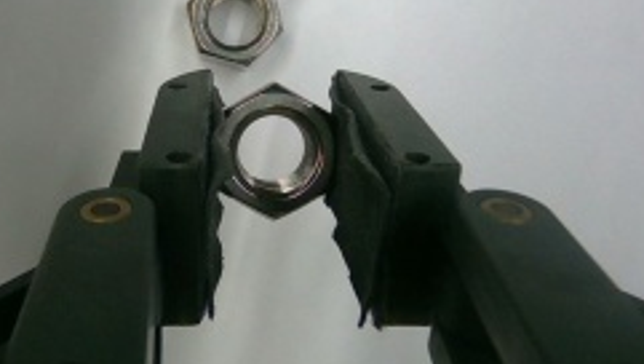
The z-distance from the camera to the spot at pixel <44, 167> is 13.5cm.
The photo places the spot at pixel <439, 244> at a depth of 8.5cm.
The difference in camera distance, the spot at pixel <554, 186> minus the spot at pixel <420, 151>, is 7.9cm.
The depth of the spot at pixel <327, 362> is 15.5cm.
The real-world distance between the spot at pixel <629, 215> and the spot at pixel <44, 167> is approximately 15.3cm.
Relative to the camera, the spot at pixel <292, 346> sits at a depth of 15.3cm.
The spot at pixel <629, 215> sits 16.8cm from the camera.
